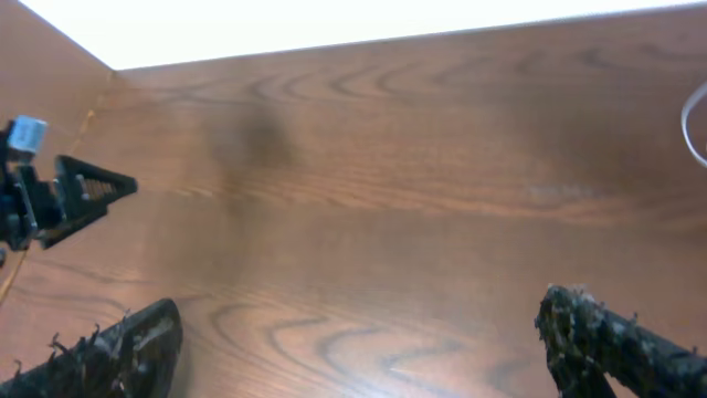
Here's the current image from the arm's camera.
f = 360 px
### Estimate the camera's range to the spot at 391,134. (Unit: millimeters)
621 millimetres

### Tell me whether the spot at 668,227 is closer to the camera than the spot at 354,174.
yes

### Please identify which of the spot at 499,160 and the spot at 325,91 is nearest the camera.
the spot at 499,160

